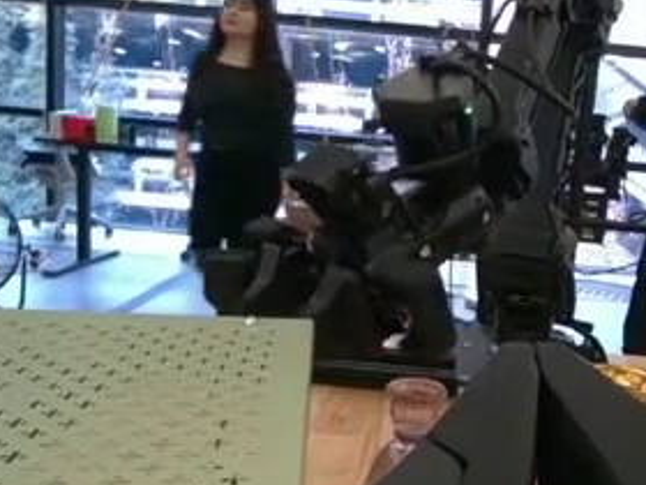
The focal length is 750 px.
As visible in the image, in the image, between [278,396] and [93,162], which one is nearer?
[278,396]

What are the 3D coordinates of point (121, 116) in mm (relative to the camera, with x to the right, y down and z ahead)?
(-1177, -754, 4806)

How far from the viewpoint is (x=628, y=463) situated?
0.064 metres

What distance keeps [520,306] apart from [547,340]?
46 mm

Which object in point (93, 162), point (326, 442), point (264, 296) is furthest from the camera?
point (93, 162)

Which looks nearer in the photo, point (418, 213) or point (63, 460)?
point (63, 460)

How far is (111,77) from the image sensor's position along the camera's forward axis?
496.2cm

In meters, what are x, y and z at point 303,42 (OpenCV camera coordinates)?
(-0.101, -1.232, 4.740)

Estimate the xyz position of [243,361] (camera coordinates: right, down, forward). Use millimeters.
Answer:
(-34, 54, 353)

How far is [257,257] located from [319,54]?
4.374m

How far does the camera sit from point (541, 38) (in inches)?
26.57

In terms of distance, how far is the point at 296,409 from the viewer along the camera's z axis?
29.6 cm

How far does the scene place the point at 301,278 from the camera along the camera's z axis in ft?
1.616

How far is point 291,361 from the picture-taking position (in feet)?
1.142

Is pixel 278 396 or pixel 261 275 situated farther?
pixel 261 275

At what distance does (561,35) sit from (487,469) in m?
0.670

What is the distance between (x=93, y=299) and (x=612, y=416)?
4.094 meters

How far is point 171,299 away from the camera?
13.159 feet

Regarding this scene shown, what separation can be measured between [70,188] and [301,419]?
480.1 cm

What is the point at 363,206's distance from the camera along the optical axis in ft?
1.666

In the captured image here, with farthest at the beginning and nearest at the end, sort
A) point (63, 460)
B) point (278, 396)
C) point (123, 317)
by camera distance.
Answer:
point (123, 317)
point (278, 396)
point (63, 460)

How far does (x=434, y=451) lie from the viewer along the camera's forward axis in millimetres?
70

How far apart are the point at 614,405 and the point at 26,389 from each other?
0.281 meters
